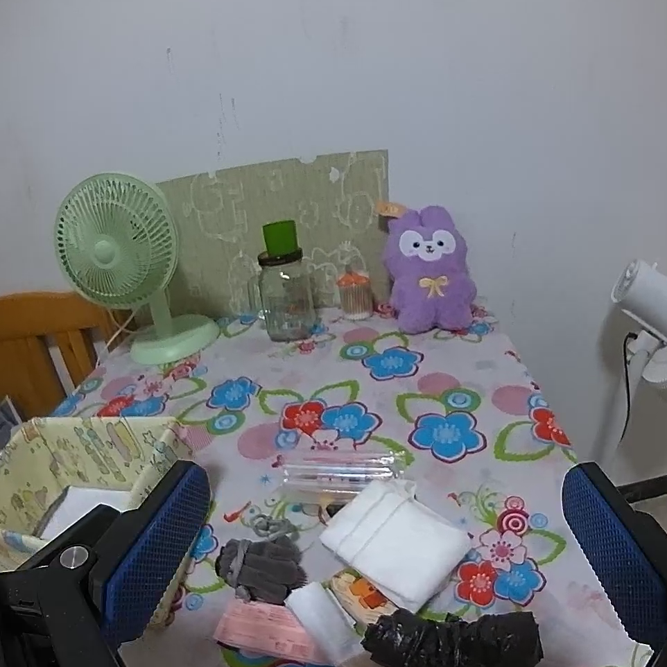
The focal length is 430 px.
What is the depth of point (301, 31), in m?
0.582
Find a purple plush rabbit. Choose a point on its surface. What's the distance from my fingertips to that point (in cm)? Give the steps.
Where the fingertips would meet: pixel (388, 462), depth ≈ 12.9 cm
Purple plush rabbit: pixel (430, 272), depth ≈ 65.6 cm
Ahead = object depth − fingertip depth = 65.6 − 12.9 = 52.7 cm
Right of the fingertips ≈ 7.1 cm
Down from the fingertips ≈ -14.8 cm
Distance = √(ahead² + right² + down²) = √(52.7² + 7.1² + (-14.8)²) = 55.2 cm
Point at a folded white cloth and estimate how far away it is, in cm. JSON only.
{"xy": [396, 546], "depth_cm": 26.5}
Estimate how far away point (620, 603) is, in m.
0.071
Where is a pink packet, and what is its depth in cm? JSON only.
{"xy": [264, 625], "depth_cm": 24.3}
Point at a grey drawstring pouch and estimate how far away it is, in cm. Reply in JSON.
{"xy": [261, 563], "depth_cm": 27.0}
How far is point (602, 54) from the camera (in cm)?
59.1
